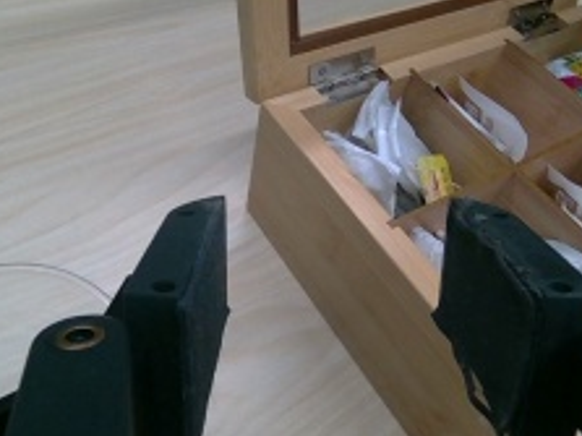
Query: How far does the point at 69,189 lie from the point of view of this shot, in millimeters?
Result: Around 296 mm.
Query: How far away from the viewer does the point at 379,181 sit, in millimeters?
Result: Approximately 231 mm.
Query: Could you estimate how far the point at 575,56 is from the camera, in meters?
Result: Looks like 0.333 m.
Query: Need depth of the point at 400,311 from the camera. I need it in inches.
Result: About 8.3 in from the camera.
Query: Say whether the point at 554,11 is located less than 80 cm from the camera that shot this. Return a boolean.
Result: True
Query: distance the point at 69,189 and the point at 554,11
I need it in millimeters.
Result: It comes to 294 mm.
